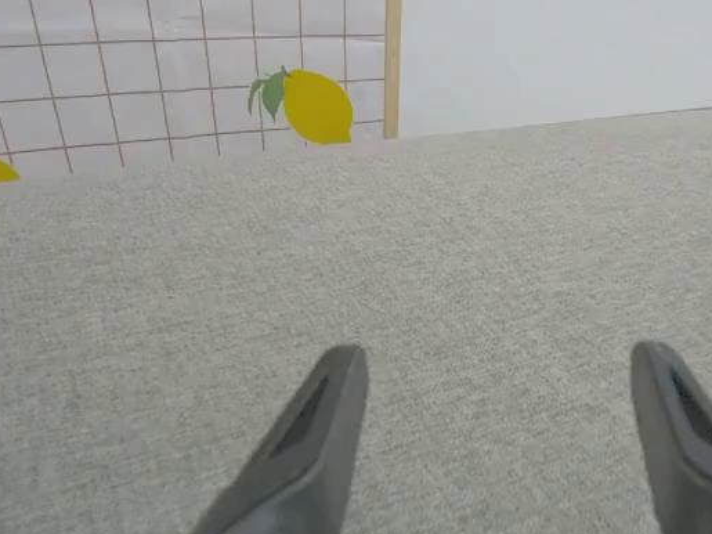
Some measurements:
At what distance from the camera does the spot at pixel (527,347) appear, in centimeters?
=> Roughly 15.9 cm.
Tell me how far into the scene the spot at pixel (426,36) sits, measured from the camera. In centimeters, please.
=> That's 96.9 cm.
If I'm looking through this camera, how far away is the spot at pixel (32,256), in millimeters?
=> I'd estimate 200 mm.
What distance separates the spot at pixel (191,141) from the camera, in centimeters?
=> 76.9 cm.
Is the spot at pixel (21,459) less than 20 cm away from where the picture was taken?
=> Yes.
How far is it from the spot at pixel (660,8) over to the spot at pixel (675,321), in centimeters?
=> Approximately 110.0 cm.
